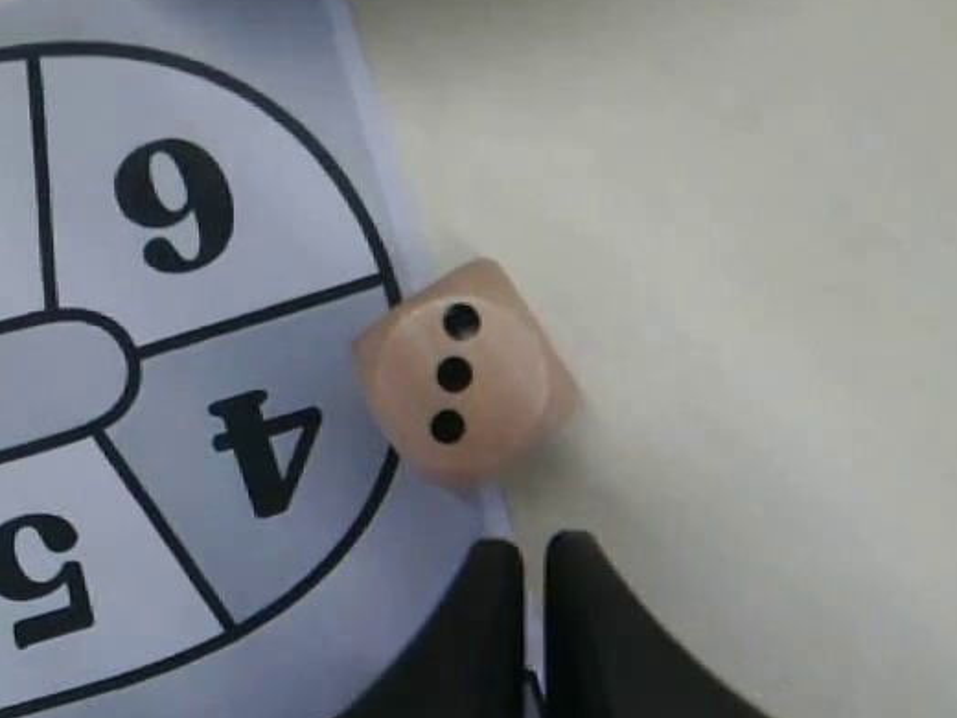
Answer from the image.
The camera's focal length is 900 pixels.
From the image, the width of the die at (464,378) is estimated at 3 centimeters.
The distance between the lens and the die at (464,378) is 14 centimeters.
